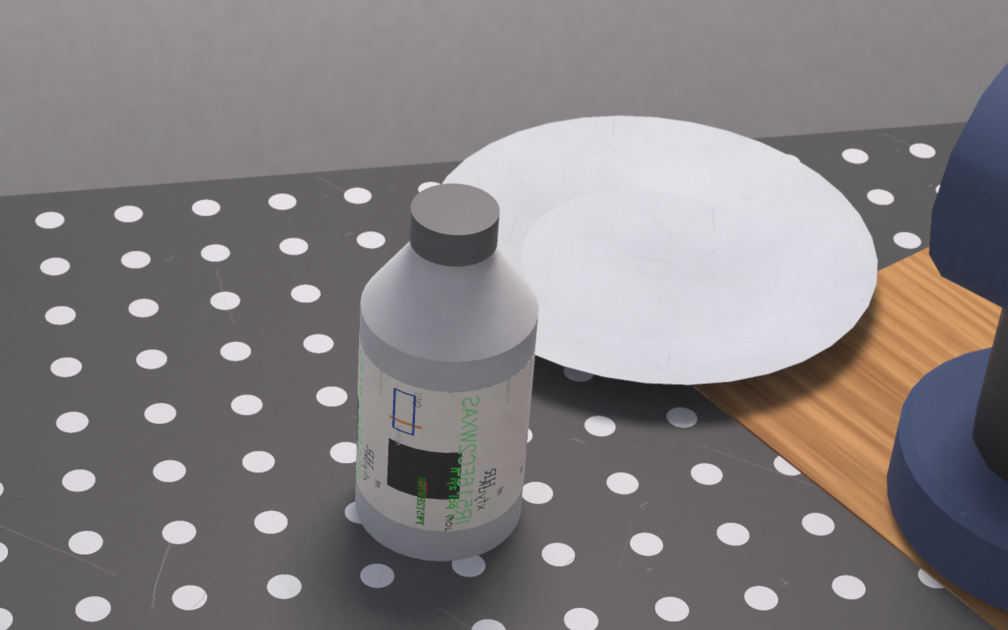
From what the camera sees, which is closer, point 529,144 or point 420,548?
point 420,548

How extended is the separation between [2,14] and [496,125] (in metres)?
0.306

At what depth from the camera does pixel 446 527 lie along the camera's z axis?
784mm

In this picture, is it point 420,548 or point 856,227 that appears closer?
point 420,548

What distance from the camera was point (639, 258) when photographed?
3.081 ft

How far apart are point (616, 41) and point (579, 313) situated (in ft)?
1.492

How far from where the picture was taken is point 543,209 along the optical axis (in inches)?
37.89

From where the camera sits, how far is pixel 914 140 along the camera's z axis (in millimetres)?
1036

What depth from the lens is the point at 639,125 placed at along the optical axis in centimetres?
100.1

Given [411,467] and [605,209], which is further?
[605,209]

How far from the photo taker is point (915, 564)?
0.808 metres

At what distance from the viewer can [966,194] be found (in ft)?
2.408

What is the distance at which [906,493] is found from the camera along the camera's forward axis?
31.75 inches

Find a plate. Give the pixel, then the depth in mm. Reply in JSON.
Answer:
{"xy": [674, 248], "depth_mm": 947}

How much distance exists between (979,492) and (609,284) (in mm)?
201

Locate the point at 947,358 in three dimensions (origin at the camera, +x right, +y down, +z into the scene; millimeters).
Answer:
(183, 18, 904)

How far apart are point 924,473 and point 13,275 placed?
0.382m

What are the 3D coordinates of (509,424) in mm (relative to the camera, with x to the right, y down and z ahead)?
(2, 38, 767)
